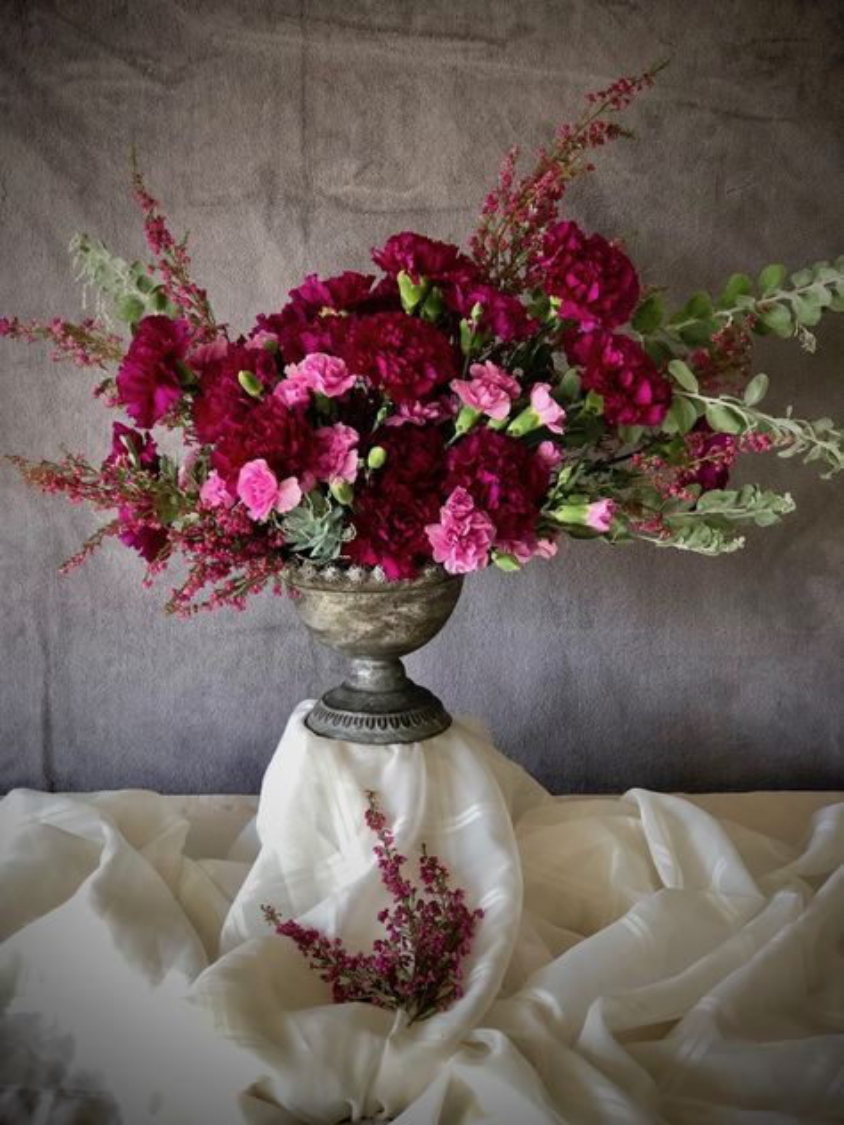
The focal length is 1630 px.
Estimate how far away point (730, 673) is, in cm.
152.0
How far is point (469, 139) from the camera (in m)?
1.43
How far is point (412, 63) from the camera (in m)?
1.41
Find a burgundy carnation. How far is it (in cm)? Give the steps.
Pixel: (399, 502)
Edges: (381, 566), (422, 428)
Size in the image = √((422 - 381)² + (566 - 428)²) = 144 px
Physical size ≈ 9.5 cm
Depth = focal length · physical size / size in the image = 1630 · 9.5 / 144 = 107.5 cm
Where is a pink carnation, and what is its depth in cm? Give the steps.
Pixel: (462, 534)
Edges: (460, 488), (462, 574)
Size in the image = √((462 - 460)² + (574 - 488)²) = 86 px
Physical size ≈ 5.5 cm
Depth = focal length · physical size / size in the image = 1630 · 5.5 / 86 = 104.2 cm
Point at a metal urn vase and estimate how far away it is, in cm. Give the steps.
Pixel: (374, 648)
Edges: (360, 566), (389, 741)
Size in the image = √((389 - 360)² + (741 - 566)²) = 177 px
Physical size ≈ 12.6 cm
Depth = focal length · physical size / size in the image = 1630 · 12.6 / 177 = 116.0 cm
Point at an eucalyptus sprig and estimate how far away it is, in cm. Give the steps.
Pixel: (118, 283)
Edges: (70, 244), (173, 315)
Size in the image = √((173 - 70)² + (315 - 244)²) = 125 px
Physical size ≈ 9.1 cm
Depth = focal length · physical size / size in the image = 1630 · 9.1 / 125 = 118.7 cm
